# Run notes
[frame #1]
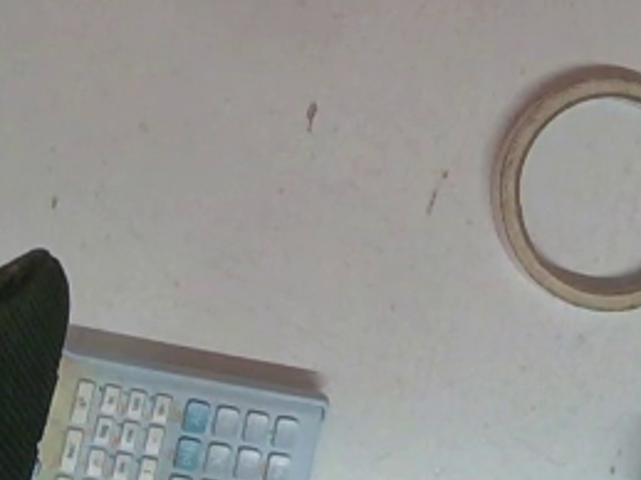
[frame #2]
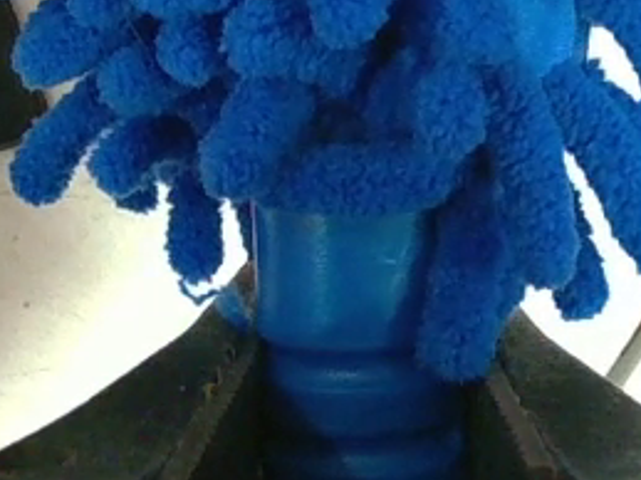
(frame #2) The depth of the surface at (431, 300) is 108mm.
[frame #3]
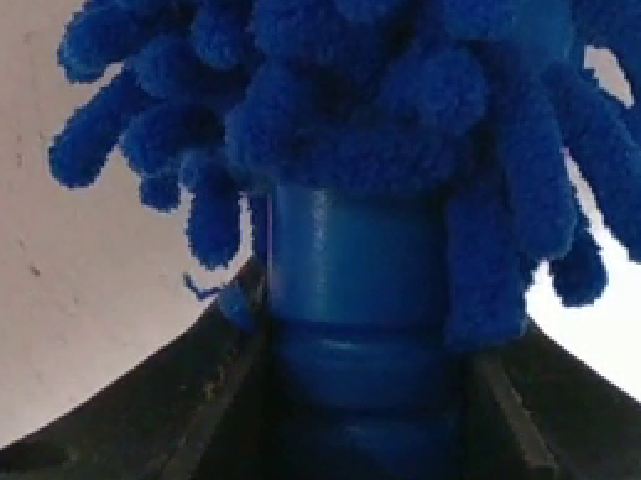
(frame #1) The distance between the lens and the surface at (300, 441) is 358mm.
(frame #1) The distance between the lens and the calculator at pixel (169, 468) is 348mm.
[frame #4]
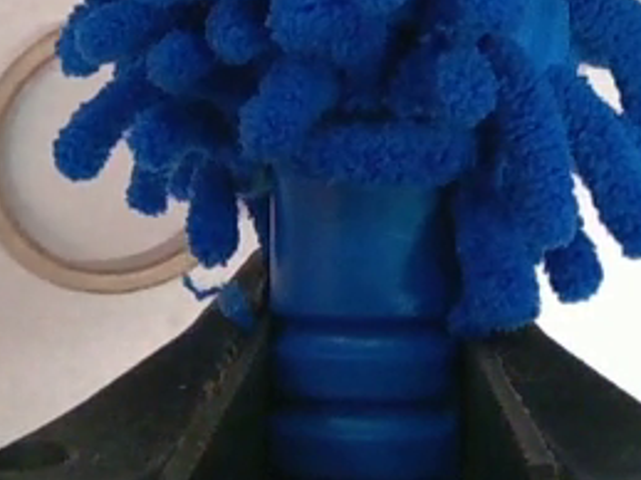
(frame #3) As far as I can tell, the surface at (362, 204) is 107mm from the camera.
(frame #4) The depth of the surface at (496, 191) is 111mm.
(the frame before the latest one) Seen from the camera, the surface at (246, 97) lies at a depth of 104mm.
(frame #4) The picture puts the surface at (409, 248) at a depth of 115mm.
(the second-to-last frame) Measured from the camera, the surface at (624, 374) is 212mm away.
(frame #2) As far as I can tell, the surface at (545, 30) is 99mm from the camera.
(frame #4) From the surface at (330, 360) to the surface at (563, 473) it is 51mm.
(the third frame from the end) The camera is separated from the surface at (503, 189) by 101mm.
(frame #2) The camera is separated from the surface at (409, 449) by 112mm.
